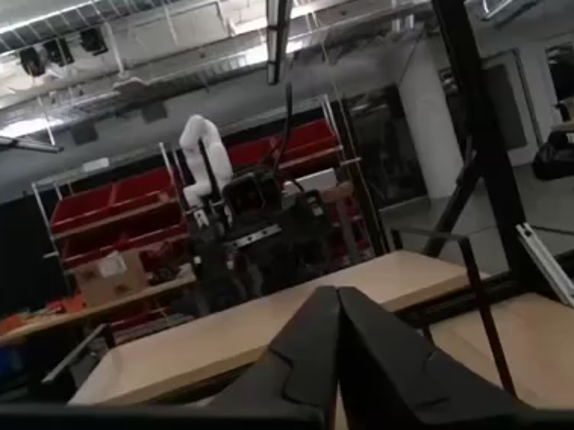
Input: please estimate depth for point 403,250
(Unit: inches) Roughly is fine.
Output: 26
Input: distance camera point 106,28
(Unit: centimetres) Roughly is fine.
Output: 396
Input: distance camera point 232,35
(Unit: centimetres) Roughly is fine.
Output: 421
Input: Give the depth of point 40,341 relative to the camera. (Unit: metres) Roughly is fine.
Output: 3.00
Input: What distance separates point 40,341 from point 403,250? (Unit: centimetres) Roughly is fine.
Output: 297
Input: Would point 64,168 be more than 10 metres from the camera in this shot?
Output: nope
